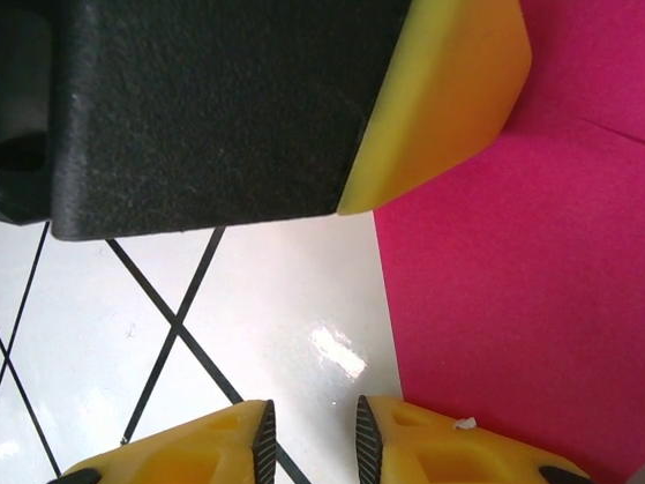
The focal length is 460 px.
Input: How far from the spot at pixel 474,326 is the spot at pixel 110,381 in mm?
Output: Roughly 133 millimeters in a straight line.
Input: How far from the spot at pixel 454,400 is the spot at pixel 559,396 in mm?
Output: Roughly 18 millimeters in a straight line.
Input: How far from the spot at pixel 106,315 is the spot at pixel 480,258 in mm?
Output: Roughly 135 millimeters in a straight line.
